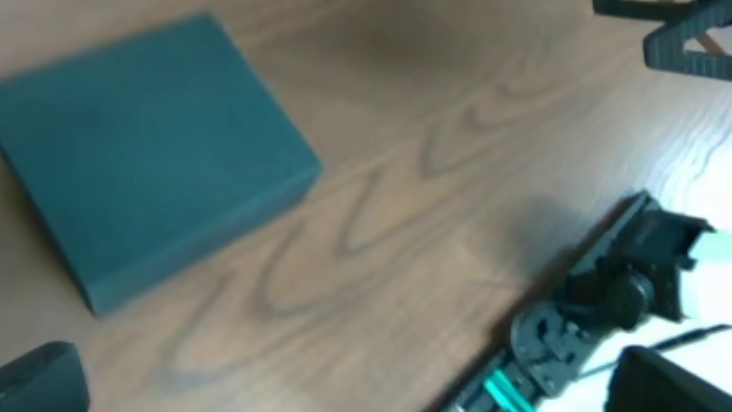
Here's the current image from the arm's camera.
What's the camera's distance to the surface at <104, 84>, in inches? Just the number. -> 17.4
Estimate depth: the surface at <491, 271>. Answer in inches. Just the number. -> 24.1
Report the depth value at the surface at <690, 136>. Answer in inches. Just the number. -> 32.1
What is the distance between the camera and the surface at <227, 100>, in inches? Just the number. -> 18.7
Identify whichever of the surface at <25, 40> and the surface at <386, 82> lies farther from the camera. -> surface at <386, 82>
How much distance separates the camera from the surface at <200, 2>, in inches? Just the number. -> 23.9
